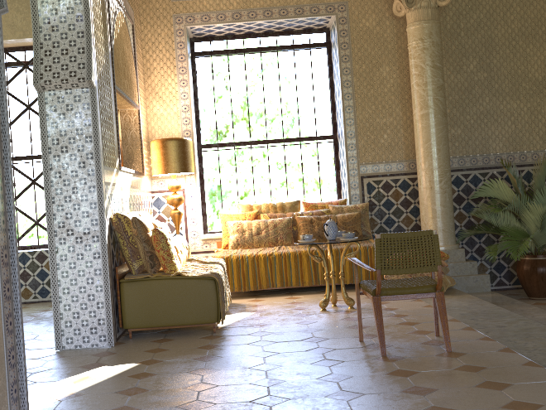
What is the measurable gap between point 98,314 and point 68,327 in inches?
15.4

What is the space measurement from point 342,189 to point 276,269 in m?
2.85

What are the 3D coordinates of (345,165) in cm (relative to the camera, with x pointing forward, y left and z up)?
(1391, -136, 75)

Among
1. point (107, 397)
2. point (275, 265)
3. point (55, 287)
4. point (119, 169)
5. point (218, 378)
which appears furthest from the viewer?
point (275, 265)

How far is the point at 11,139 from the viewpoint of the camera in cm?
1416

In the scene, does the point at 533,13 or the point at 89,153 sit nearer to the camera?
the point at 89,153

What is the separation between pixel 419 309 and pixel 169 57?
266 inches

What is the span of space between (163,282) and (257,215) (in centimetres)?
448

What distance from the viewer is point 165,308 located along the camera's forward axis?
9032 mm

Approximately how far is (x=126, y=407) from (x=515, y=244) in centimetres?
763

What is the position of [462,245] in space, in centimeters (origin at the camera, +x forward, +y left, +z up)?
(1387, -351, -75)

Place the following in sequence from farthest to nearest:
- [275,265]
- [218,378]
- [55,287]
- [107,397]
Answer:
1. [275,265]
2. [55,287]
3. [218,378]
4. [107,397]

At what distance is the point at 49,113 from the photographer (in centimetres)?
860

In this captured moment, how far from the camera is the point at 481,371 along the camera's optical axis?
255 inches

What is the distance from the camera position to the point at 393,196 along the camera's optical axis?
1382cm

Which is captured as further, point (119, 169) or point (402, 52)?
point (402, 52)

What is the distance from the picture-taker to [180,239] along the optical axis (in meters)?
10.9

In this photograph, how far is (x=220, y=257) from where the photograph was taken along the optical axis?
40.7 ft

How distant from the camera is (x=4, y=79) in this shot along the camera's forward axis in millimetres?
5168

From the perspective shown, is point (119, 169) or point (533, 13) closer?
point (119, 169)

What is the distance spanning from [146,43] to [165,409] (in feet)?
30.2

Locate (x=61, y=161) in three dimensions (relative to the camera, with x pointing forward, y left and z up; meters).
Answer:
(8.61, 2.52, 0.51)

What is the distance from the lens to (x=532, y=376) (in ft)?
20.4
